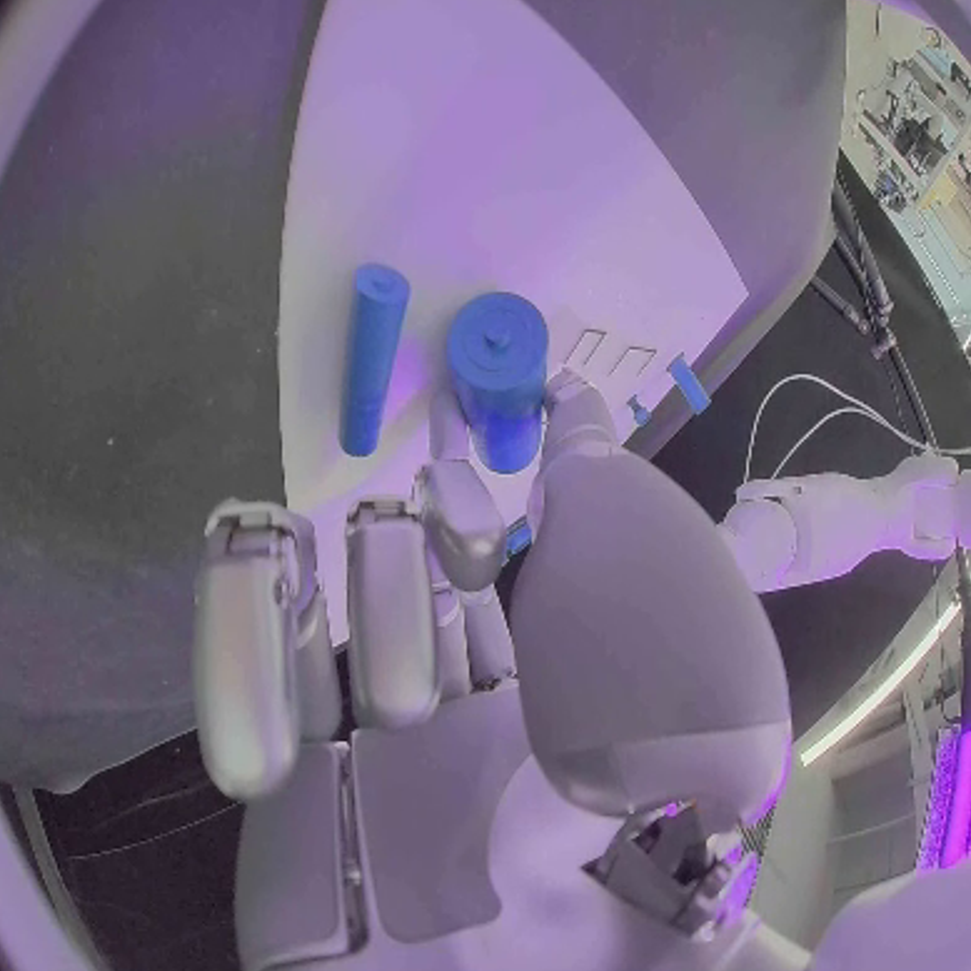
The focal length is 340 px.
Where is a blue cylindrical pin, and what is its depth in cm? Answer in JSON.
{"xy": [380, 295], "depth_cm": 6.9}
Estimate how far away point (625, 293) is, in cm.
15.3
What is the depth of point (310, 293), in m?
0.068
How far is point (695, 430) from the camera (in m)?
0.708
